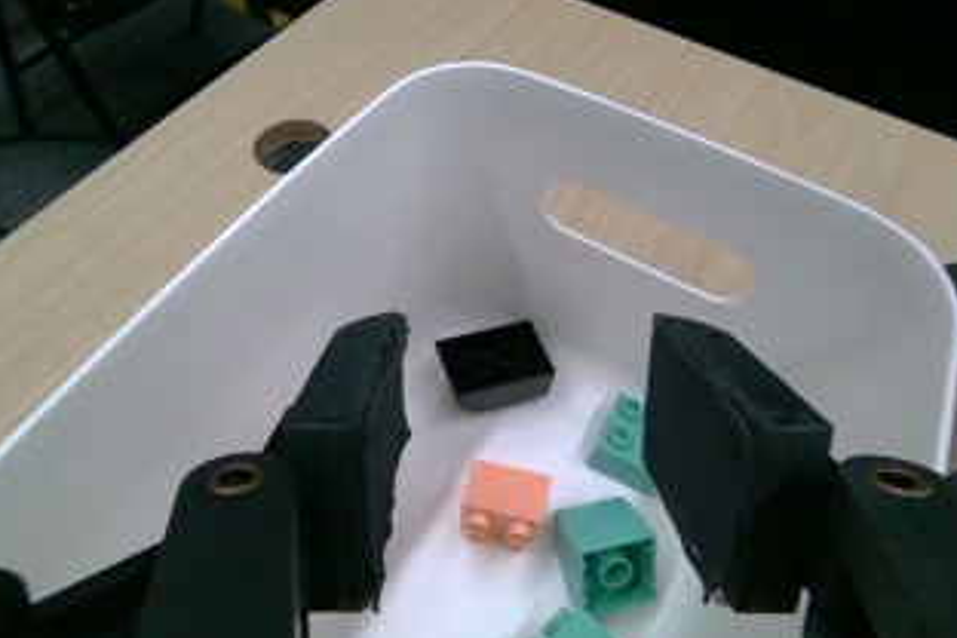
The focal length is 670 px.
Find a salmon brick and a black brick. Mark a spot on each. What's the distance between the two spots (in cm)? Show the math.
Salmon brick: pixel (507, 504), depth ~ 25.5 cm
Black brick: pixel (492, 366), depth ~ 29.9 cm
Difference in the image plane ~ 5.1 cm
Depth difference = 29.9 - 25.5 = 4.4 cm
Distance = sqrt(difference in the image plane**2 + depth difference**2) = sqrt(5.1**2 + 4.4**2) = 6.7 cm
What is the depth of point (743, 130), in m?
0.43
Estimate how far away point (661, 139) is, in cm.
21.3
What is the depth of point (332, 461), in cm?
7.5
